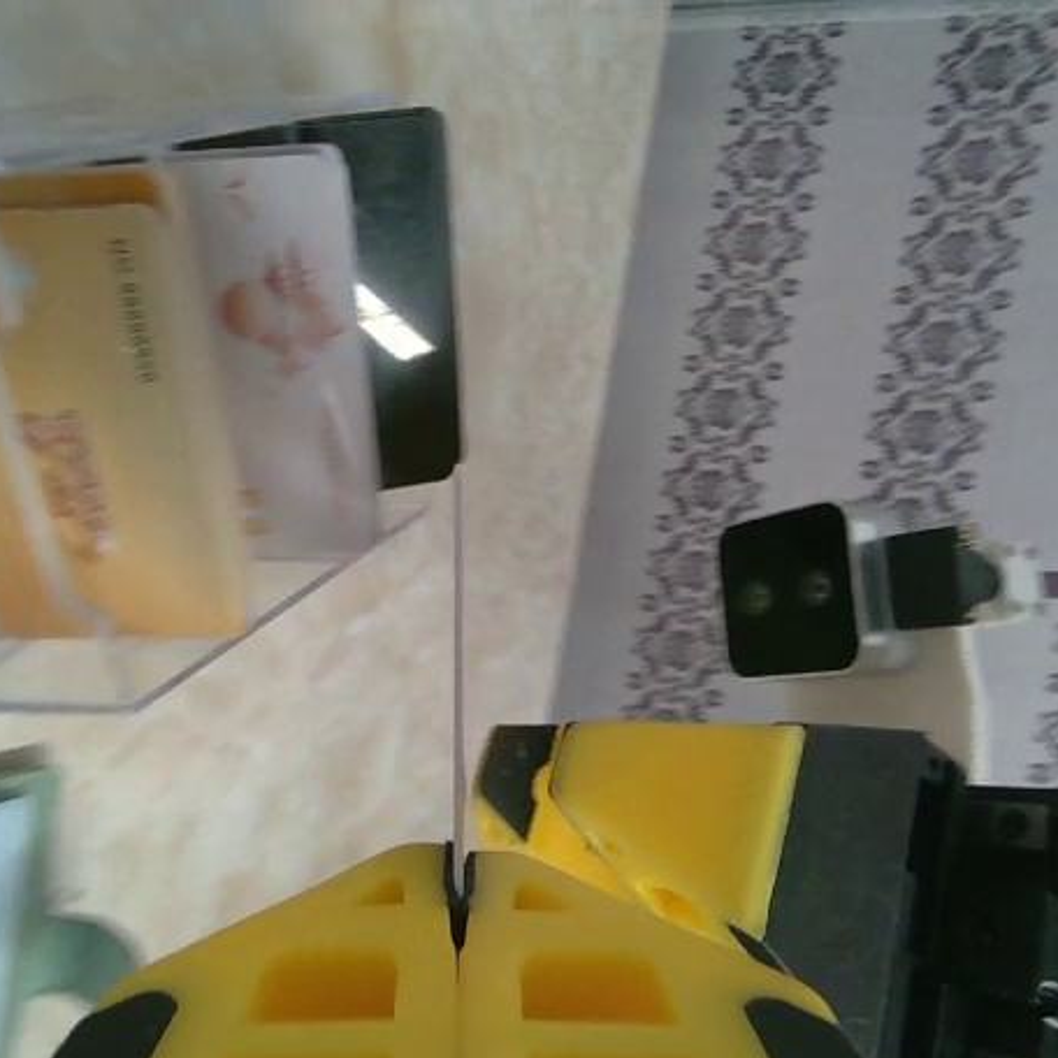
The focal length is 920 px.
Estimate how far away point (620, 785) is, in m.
0.152
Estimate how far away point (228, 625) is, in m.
0.190
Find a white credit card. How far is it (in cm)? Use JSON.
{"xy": [270, 209], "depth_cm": 17.4}
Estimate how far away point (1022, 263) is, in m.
0.587
